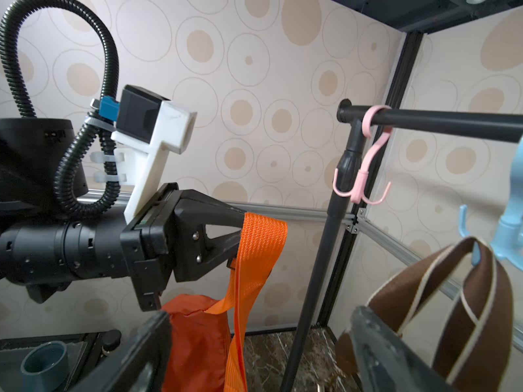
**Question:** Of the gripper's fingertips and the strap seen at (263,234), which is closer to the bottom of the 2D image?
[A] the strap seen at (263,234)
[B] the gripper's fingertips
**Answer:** B

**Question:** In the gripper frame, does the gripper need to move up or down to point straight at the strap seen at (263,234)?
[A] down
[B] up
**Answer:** A

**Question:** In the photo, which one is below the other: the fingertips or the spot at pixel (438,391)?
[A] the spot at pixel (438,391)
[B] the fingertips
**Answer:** A

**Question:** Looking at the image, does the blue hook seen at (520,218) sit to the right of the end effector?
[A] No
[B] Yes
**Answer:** B

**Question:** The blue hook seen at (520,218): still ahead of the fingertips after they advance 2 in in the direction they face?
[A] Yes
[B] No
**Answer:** A

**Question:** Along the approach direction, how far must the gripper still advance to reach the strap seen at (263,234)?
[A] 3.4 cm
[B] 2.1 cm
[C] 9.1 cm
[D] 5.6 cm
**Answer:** C

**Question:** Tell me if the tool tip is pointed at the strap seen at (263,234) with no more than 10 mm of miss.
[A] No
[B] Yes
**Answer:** A

